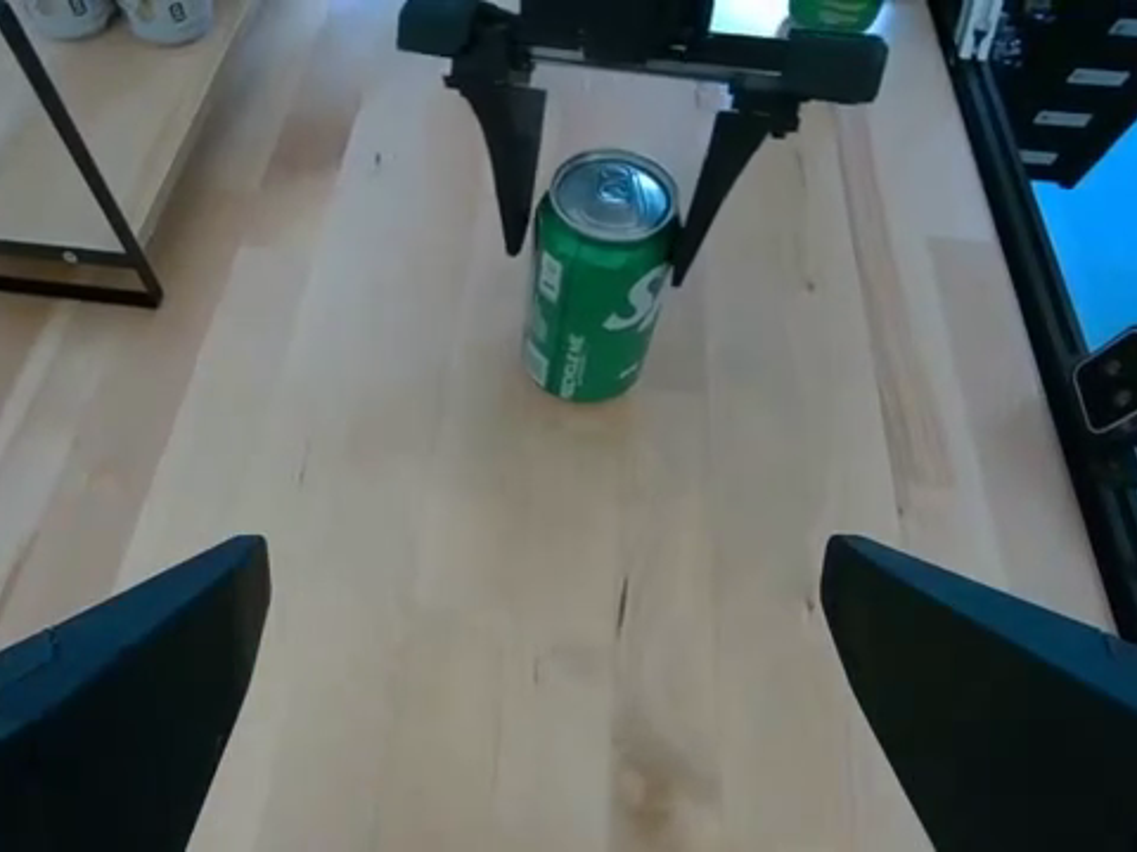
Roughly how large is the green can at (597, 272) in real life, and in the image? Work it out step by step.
Actual size ≈ 12.4 cm
Edges: (579, 401), (615, 150)
Size in pixels = √((615 − 579)² + (401 − 150)²) = 254 px
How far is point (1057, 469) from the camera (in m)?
0.400
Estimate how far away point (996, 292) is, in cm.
46.0
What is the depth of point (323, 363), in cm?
42.7
